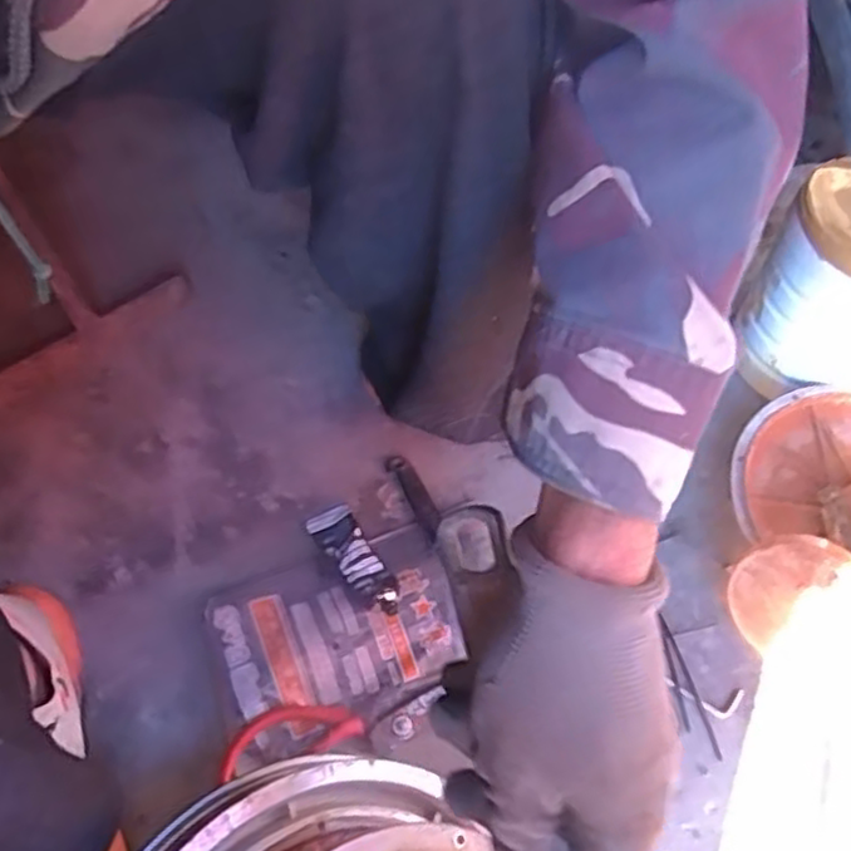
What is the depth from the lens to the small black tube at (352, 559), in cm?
62.4
